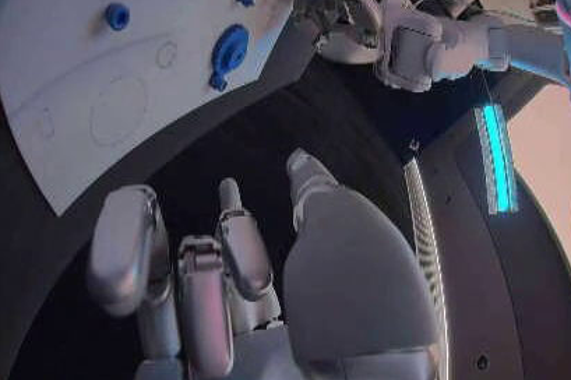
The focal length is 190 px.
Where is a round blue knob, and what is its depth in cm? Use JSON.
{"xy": [229, 49], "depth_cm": 19.6}
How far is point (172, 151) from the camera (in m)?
0.280
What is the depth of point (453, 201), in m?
1.576
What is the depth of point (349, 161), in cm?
146.4
